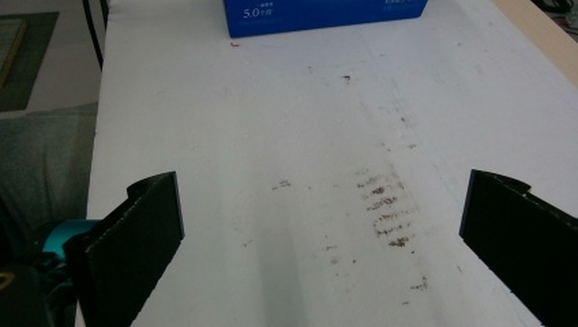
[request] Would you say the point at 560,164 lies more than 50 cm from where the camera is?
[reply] No
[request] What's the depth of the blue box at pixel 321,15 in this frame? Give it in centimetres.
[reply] About 34.6 cm.
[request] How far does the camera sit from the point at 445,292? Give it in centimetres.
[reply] I'd estimate 21.5 cm.
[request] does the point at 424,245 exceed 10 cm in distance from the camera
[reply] Yes
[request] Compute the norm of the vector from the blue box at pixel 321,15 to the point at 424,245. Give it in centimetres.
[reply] Somewhere around 27.4 cm.
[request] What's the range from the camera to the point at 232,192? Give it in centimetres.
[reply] Approximately 25.1 cm.
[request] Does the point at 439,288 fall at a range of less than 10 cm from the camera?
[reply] No
